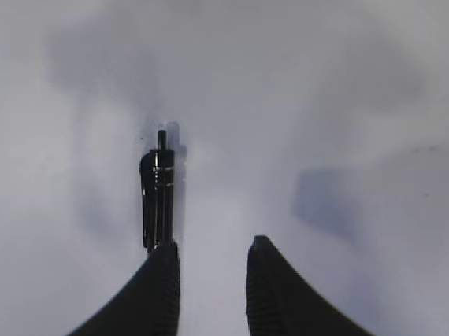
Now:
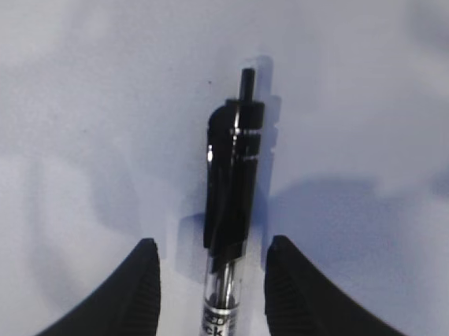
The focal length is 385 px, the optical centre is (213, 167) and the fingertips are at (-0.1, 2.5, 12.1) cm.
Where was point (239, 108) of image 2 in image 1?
[157, 155]
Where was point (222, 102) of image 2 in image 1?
[148, 151]
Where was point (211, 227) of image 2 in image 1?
[145, 231]
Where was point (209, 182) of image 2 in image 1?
[143, 202]
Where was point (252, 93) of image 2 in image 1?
[165, 144]
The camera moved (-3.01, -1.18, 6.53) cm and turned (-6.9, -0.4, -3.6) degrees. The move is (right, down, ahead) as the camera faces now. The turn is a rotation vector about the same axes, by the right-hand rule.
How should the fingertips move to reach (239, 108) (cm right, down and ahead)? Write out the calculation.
In image 1: (157, 155)
Lens distortion: small
Corrected for the turn = (157, 155) rotated by (6.9, 0.4, 3.6) degrees = (161, 105)
Shift in x = 161 - 239 = -78 px
Pixels from centre = 161 - 213 = -52 px
Depth = (focal length * move right - pixels from centre * move ahead) / shift = (385 * (-3.01) - (-52) * 6.53) / (-78) = (-1158.85 - (-339.56)) / (-78) = -819.29 / (-78) = 10.5 cm
Right of the camera = (x - centre x) * depth / focal length = (239 - 213) * 10.5 / 385 = 0.7 cm
Down from the camera = (y - centre y) * depth / focal length = (108 - 167) * 10.5 / 385 = -1.6 cm
From the fingertips = (right, down, depth) - fingertips = (0.7, -1.6, 10.5) - (-0.1, 2.5, 12.1) = (0.8, -4.1, -1.6) cm
Between the fingers? no
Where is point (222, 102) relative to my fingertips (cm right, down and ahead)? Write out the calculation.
In image 1: (148, 151)
Lens distortion: small
Corrected for the turn = (148, 151) rotated by (6.9, 0.4, 3.6) degrees = (153, 100)
Shift in x = 153 - 222 = -69 px
Pixels from centre = 153 - 213 = -60 px
Depth = (focal length * move right - pixels from centre * move ahead) / shift = (385 * (-3.01) - (-60) * 6.53) / (-69) = (-1158.85 - (-391.8)) / (-69) = -767.05 / (-69) = 11.1 cm
Right of the camera = (x - centre x) * depth / focal length = (222 - 213) * 11.1 / 385 = 0.3 cm
Down from the camera = (y - centre y) * depth / focal length = (102 - 167) * 11.1 / 385 = -1.9 cm
From the fingertips = (right, down, depth) - fingertips = (0.3, -1.9, 11.1) - (-0.1, 2.5, 12.1) = (0.4, -4.4, -1.0) cm
Between the fingers? no
